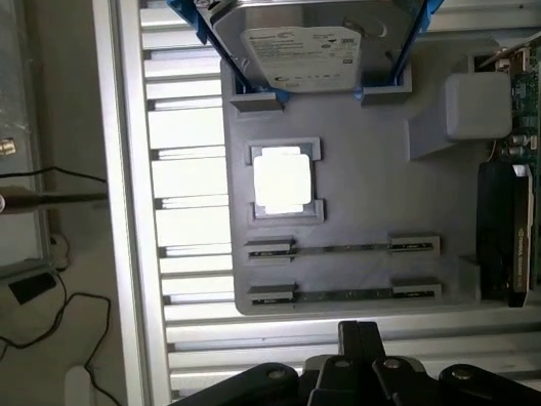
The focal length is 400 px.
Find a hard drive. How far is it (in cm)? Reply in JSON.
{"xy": [308, 47], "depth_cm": 21.8}
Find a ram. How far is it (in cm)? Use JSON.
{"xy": [343, 291], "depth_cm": 32.0}
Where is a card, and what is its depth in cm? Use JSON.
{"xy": [507, 228], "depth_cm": 25.1}
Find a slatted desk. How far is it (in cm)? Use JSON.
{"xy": [196, 166], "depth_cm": 32.4}
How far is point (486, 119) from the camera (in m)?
0.177
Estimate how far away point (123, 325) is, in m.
0.330
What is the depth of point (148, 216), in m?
0.327
